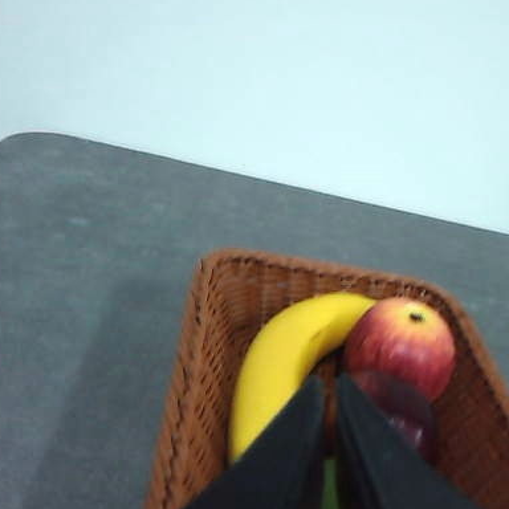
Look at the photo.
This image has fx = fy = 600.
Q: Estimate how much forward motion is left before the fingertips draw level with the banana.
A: Around 24.4cm
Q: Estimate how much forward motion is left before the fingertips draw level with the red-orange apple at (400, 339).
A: Around 21.9cm
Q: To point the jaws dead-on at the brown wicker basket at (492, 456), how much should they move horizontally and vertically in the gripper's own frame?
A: 9.0cm to the right / 15.5cm down
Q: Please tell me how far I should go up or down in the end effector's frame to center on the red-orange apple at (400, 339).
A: 11.0cm down
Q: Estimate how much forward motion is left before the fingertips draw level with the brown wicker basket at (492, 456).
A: Around 16.9cm
